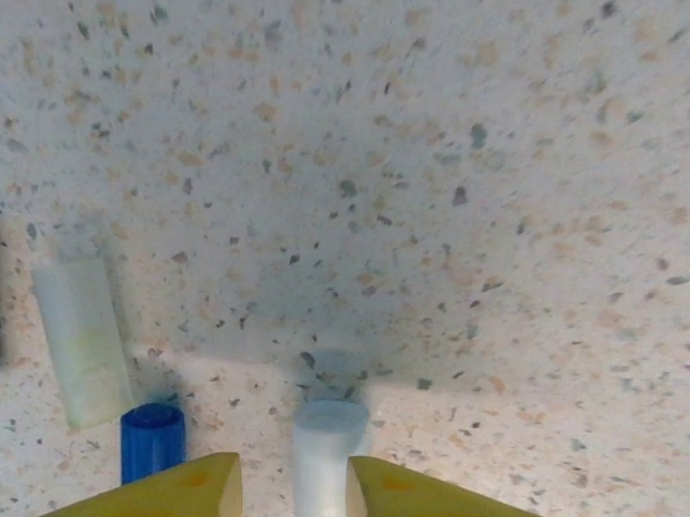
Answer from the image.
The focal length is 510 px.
The sideways direction that takes the gripper away from the translucent white cap at pixel (82, 345) is right.
The vertical direction in the picture that takes the small blue cap at pixel (152, 441) to the translucent white cap at pixel (82, 345) is up.
To be in the horizontal centre of the wrist-camera image, the small blue cap at pixel (152, 441) would need to be nudged to the right.
